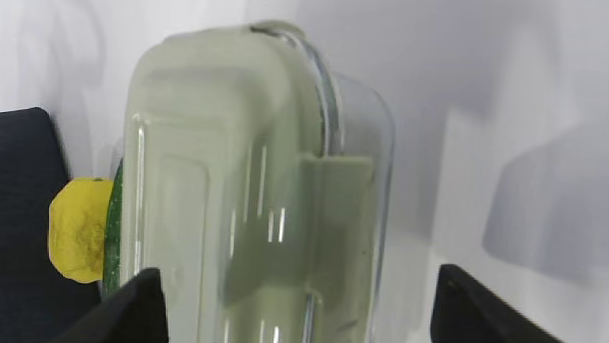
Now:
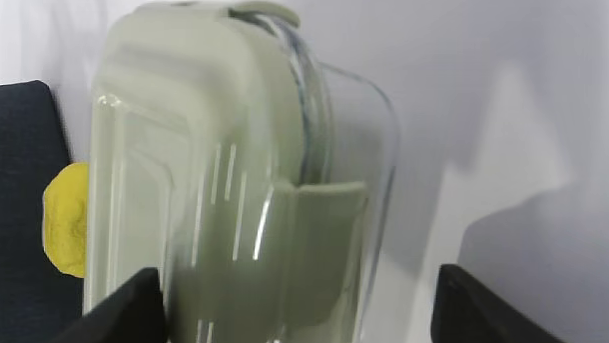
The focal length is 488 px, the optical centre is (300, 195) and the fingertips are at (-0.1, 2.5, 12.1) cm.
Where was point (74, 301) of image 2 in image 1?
[84, 302]
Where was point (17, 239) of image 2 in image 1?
[22, 249]
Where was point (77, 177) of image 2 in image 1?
[82, 190]
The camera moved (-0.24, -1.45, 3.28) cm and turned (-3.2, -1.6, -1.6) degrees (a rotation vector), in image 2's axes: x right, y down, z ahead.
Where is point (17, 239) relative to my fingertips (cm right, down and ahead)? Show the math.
Same point in image 1: (22, 249)
Lens distortion: small
Without the rotation = (22, 249) rotated by (3.2, 1.6, 1.6) degrees = (40, 214)
Parallax in y = 214 - 239 = -25 px
Pixels from centre = 214 - 195 = 19 px
Depth = (focal length * move down - pixels from centre * move ahead) / parallax = (488 * (-1.45) - 19 * 3.28) / (-25) = (-707.6 - 62.32) / (-25) = -769.92 / (-25) = 30.8 cm
Right of the camera: about -17.7 cm
Down from the camera: about 2.7 cm
Offset = (right, down, depth) - fingertips = (-17.7, 2.7, 30.8) - (-0.1, 2.5, 12.1) = (-17.6, 0.2, 18.7) cm
Would the fingertips close on that exact spot? no
